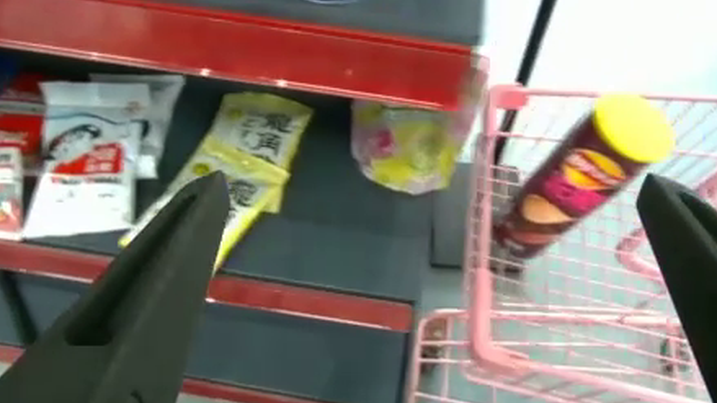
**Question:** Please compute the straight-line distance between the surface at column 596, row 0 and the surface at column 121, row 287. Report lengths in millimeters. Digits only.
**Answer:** 2040

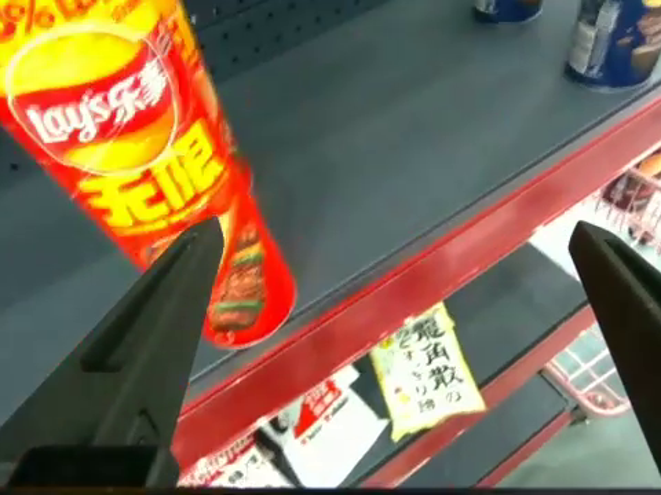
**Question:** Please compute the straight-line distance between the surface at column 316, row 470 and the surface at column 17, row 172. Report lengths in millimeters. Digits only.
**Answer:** 473

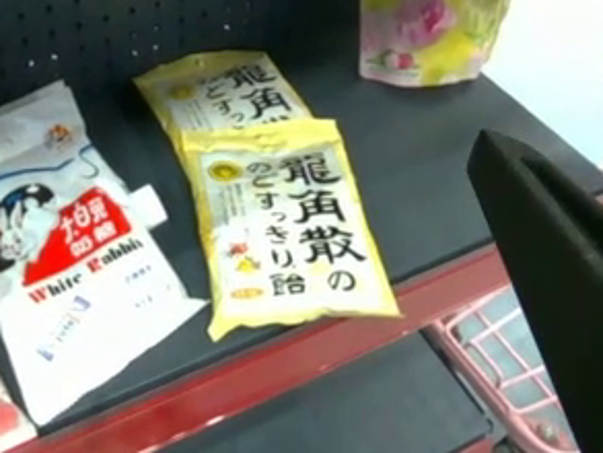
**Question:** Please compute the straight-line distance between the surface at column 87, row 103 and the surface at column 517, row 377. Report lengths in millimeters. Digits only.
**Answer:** 670

